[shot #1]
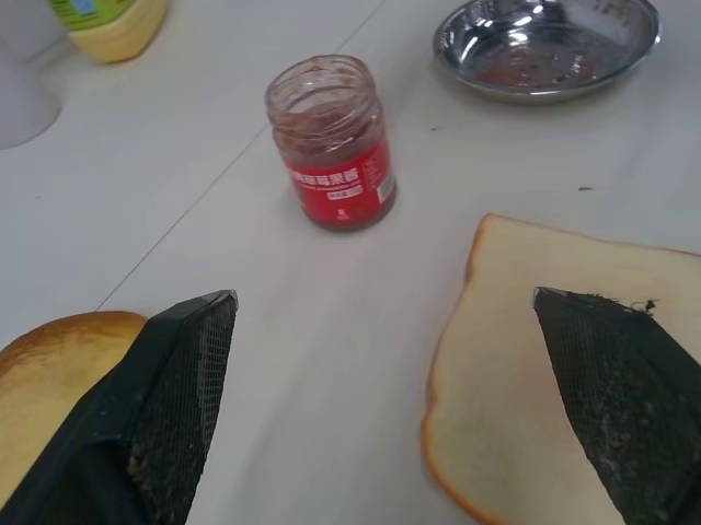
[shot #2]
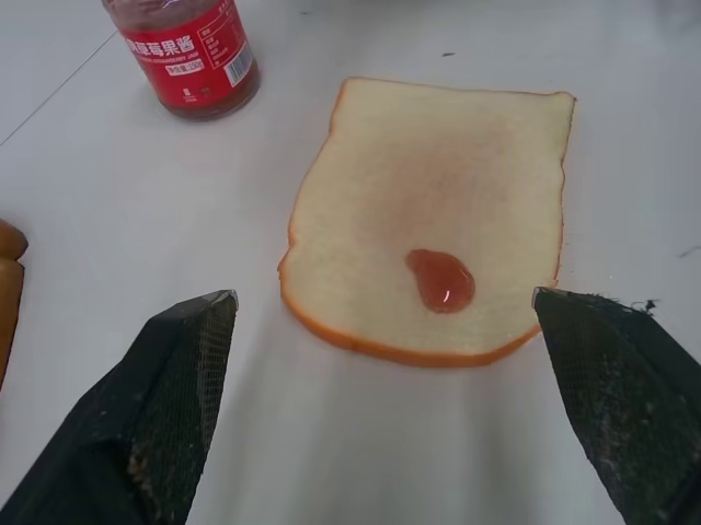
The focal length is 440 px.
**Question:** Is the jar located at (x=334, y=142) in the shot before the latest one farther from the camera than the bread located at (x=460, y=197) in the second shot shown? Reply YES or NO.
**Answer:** YES.

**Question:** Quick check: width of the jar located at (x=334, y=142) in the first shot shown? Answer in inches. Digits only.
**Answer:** 2.1

